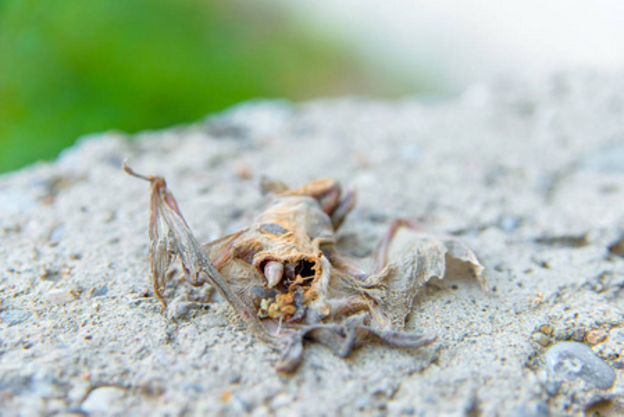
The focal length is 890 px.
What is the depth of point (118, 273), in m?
0.240
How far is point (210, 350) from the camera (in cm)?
20.7
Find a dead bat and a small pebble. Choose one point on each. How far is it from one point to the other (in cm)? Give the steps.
Dead bat: pixel (302, 268), depth ≈ 22.1 cm
Small pebble: pixel (580, 364), depth ≈ 21.0 cm
Gap across the image ≈ 6.9 cm
Depth gap = 22.1 - 21.0 = 1.1 cm
Distance = sqrt(gap across the image^2 + depth gap^2) = sqrt(6.9^2 + 1.1^2) = 7.0 cm
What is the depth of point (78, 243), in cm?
25.6
